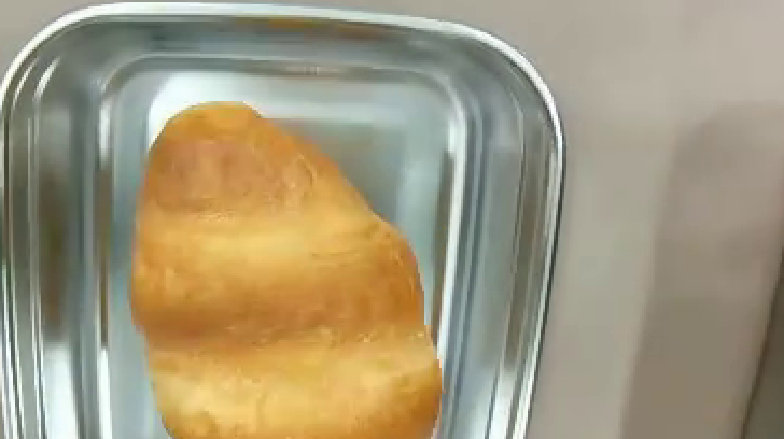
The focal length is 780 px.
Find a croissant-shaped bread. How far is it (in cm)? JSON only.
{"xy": [276, 295], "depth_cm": 10.8}
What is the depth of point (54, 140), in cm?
18.9
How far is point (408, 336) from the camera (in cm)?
11.6
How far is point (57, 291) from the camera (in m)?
0.201
